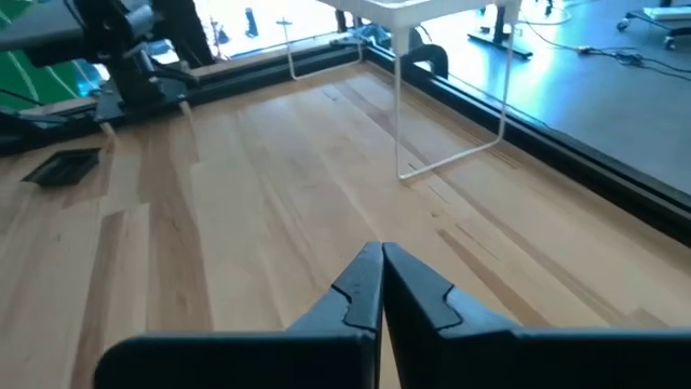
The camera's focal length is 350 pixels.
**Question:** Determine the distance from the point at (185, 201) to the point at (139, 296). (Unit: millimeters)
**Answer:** Close to 113 mm.

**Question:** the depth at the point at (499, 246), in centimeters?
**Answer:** The camera is 26.4 cm from the point at (499, 246).

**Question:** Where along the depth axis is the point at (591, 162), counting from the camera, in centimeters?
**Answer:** It's about 30.0 cm away.

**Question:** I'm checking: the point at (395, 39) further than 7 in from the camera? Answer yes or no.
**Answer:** yes

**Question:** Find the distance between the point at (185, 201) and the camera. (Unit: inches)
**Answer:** Depth: 13.8 in.

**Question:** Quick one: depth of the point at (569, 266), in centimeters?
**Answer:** Estimated at 24.3 cm.

